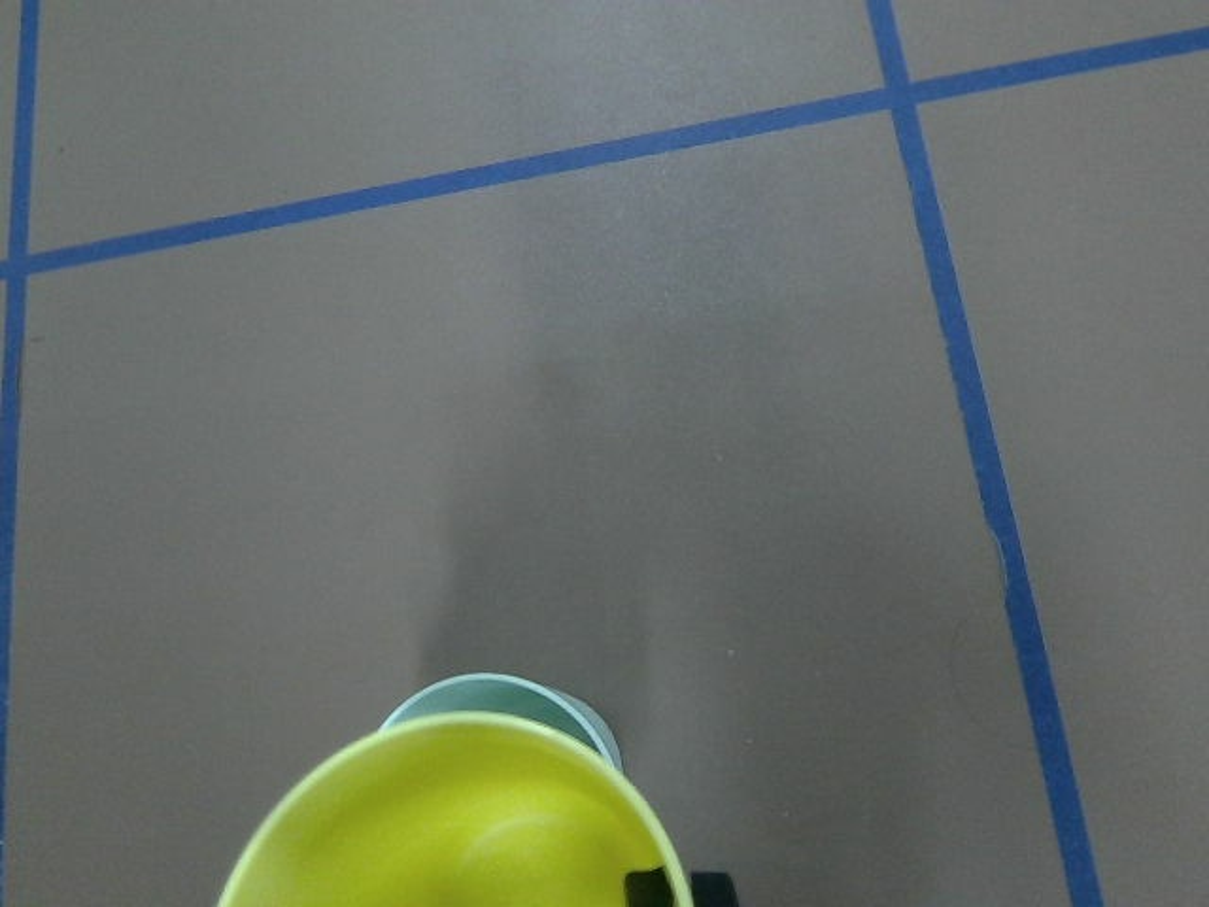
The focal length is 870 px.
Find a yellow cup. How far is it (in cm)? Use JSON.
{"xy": [459, 807], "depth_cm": 21.0}
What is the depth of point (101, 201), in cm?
40.5
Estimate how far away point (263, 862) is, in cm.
17.5
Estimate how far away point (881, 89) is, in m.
0.362
